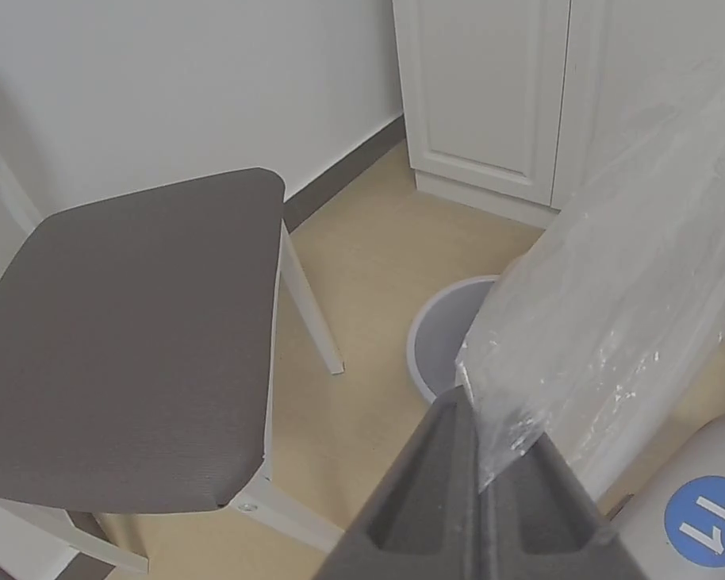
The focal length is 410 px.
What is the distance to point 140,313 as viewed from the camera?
373 mm

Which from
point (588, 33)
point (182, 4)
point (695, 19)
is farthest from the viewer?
point (182, 4)

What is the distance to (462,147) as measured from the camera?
915 millimetres

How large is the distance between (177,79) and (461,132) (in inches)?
24.33

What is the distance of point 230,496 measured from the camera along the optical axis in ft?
0.898

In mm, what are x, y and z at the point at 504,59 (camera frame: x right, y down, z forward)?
(264, -448, 681)

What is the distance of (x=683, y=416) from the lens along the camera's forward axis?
581mm

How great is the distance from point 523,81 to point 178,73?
0.677 meters

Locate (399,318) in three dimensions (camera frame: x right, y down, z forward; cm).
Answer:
(7.5, 6.0, 87.0)

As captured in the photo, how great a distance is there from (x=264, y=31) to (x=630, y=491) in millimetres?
1104

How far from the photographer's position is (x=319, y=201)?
3.796 ft

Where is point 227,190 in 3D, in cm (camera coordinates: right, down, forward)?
(-16.5, -11.2, 48.6)

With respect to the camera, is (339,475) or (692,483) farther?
(339,475)

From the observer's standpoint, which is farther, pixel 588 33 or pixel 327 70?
pixel 327 70

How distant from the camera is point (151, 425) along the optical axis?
29.6 centimetres

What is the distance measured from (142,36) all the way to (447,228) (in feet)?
2.593

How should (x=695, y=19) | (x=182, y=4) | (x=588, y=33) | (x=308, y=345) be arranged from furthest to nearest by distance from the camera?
(x=308, y=345) → (x=182, y=4) → (x=588, y=33) → (x=695, y=19)

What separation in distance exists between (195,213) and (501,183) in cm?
70.7

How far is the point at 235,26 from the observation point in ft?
2.398

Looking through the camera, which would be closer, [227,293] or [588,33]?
[227,293]

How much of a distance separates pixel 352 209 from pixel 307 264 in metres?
0.223

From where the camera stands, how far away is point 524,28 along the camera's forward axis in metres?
0.609

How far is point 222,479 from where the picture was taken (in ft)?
0.883
